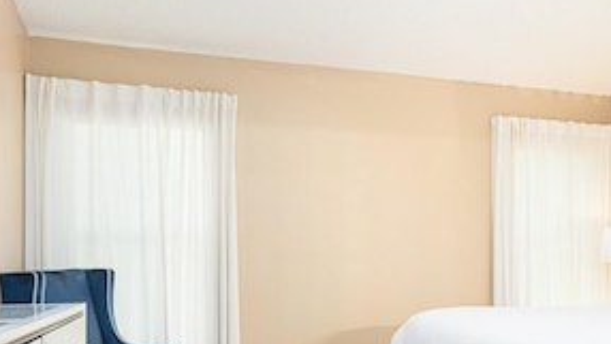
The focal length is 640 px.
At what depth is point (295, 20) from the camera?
156 inches

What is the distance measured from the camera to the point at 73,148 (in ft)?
13.4

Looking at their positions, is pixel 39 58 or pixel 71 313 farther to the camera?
pixel 39 58

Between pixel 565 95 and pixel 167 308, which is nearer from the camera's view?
pixel 167 308

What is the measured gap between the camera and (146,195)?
4095mm

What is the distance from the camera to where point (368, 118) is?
4.45 metres

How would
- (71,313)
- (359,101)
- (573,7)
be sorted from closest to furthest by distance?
(71,313), (573,7), (359,101)

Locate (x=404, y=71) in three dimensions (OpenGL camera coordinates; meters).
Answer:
(0.71, 0.69, -4.48)

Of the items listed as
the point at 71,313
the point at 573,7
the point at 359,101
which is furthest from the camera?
the point at 359,101

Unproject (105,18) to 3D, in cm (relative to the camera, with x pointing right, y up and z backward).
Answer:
(-105, 82, -399)

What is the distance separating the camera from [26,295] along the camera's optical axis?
3.32 meters

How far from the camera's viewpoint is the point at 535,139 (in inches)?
179

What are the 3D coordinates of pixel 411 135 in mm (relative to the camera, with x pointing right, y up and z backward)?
(754, 253, -4480)

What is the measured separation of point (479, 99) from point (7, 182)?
9.71ft

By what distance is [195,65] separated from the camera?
433 cm

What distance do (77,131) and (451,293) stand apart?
2559mm

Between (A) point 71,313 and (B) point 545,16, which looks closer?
(A) point 71,313

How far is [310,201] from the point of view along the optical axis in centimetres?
431

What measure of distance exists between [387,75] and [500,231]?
4.46 feet

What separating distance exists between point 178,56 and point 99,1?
602 mm

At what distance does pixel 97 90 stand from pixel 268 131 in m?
0.98

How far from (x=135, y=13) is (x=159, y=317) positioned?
5.65ft

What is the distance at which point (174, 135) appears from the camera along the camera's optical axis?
4164 mm
